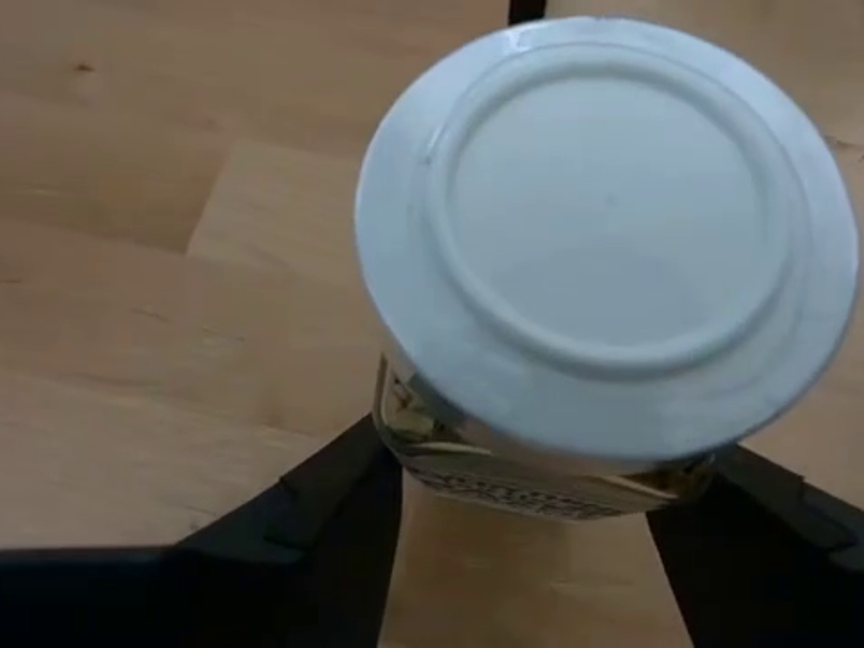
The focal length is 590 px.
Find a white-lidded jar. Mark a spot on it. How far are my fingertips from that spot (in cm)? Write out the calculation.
Where the fingertips would meet: at (524, 424), depth ≈ 10.9 cm
White-lidded jar: at (609, 234), depth ≈ 5.0 cm
Ahead = object depth - fingertip depth = 5.0 - 10.9 = -5.9 cm
Right of the fingertips ≈ 0.2 cm
Down from the fingertips ≈ -2.6 cm
Distance = √(ahead² + right² + down²) = √((-5.9)² + 0.2² + (-2.6)²) = 6.5 cm
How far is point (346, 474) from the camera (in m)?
0.074
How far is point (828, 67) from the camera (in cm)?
20.3
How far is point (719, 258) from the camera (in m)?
0.050
